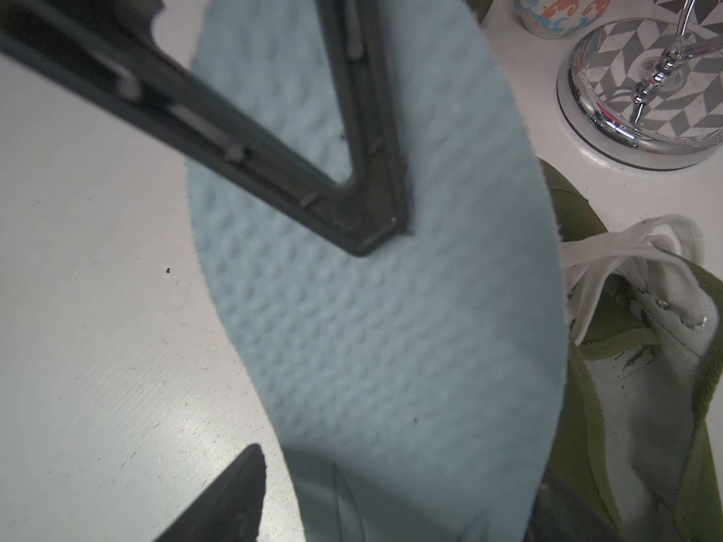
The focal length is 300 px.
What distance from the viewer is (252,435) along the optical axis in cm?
19.6

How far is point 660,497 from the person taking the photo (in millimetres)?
180

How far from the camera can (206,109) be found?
0.163 feet

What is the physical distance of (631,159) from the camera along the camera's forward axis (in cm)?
26.5

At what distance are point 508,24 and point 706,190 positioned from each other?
0.765 ft

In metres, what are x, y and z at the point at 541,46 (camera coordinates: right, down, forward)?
(0.181, -0.212, 0.319)

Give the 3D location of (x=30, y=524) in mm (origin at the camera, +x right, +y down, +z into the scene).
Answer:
(-207, 147, 179)

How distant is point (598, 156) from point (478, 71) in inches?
11.85

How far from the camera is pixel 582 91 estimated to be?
0.916ft

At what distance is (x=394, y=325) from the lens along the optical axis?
62mm

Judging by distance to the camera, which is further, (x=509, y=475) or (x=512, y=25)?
(x=512, y=25)

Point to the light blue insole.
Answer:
(376, 328)

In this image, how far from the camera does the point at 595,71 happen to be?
0.930 ft

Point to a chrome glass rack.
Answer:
(649, 93)

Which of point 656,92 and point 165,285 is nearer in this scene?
point 165,285

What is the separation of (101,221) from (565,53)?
17.97 inches

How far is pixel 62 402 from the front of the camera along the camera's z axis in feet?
0.662

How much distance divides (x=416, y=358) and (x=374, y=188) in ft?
0.108

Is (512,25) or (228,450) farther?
(512,25)
